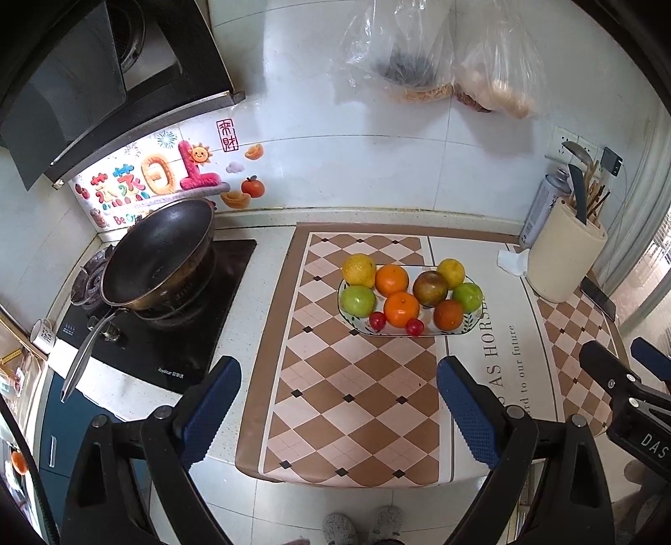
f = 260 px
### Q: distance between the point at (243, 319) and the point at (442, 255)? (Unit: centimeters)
45.6 cm

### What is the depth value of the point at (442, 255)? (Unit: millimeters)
559 mm

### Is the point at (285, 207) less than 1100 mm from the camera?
Yes

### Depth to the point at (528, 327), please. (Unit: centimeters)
42.1 cm

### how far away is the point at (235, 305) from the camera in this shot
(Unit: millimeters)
505 mm

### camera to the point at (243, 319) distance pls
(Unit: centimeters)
48.4 cm

